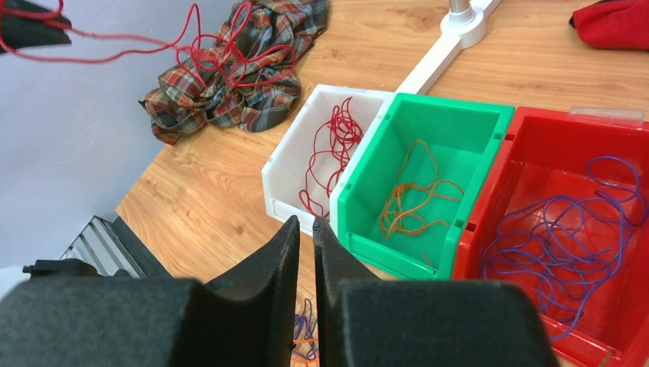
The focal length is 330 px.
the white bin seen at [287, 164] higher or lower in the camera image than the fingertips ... higher
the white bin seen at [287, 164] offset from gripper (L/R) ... 4 cm to the left
